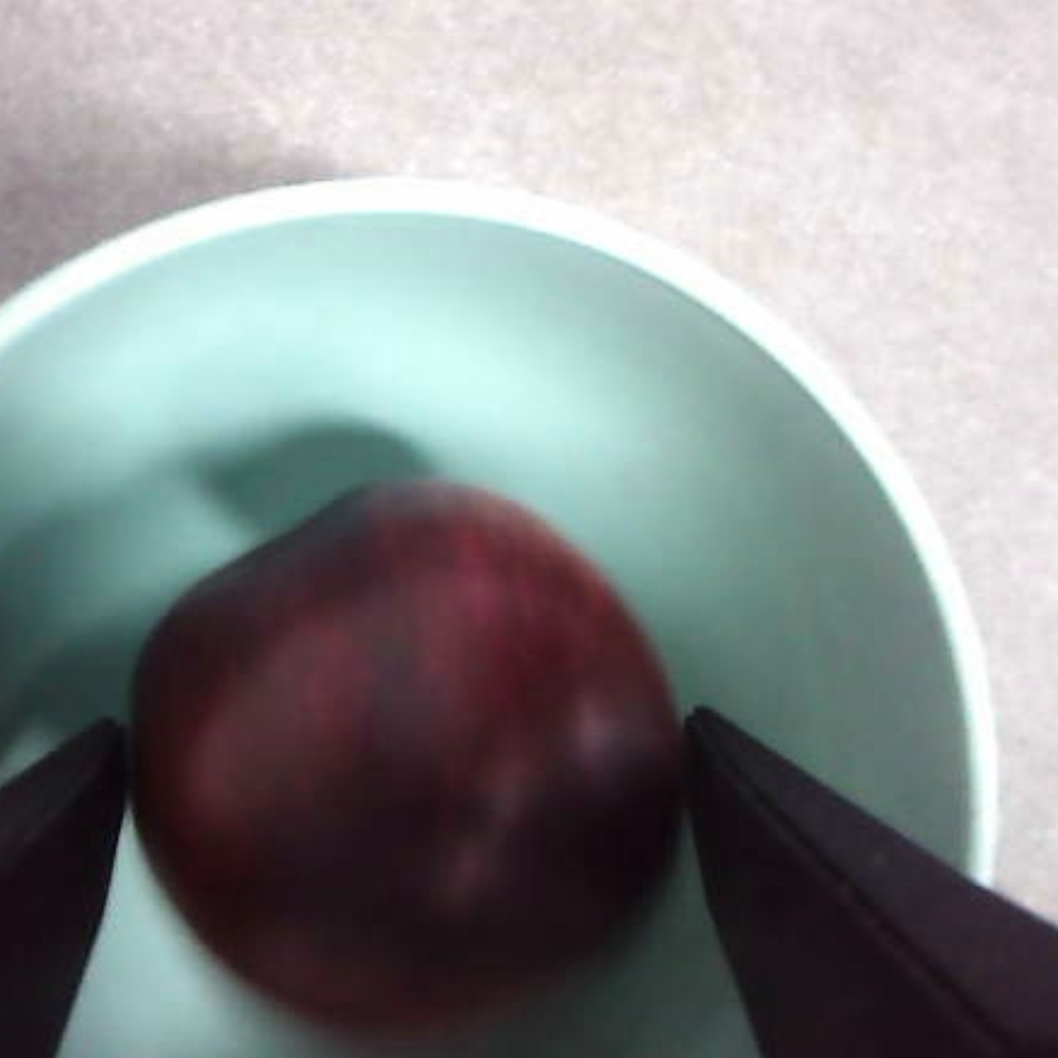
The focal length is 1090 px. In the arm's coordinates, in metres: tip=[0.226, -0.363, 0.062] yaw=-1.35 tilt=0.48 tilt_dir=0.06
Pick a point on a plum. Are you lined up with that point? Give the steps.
Plum: at (407, 747)
Where the gripper would land: (418, 745)
Gap right in the picture ≈ -0.003 m
Gap up in the picture ≈ 0.004 m
Picture right, in the arm's axes = (cos(yaw), sin(yaw)) = (cos(-1.35), sin(-1.35)) = (0.219, -0.976)
Picture up, in the arm's axes = (-sin(yaw), cos(yaw)) = (0.976, 0.219)
Move = gap right × picture right + gap up × picture up = -0.003 × (0.219, -0.976) + 0.004 × (0.976, 0.219) = (0.003, 0.004) m
Goal = tip + move = (0.226, -0.363) + (0.003, 0.004) = (0.229, -0.359) m
Length of the move = √(0.003² + 0.004²) = 0.005 m
Lined up (within 0.02 m)? 0.005 < 0.02, so yes
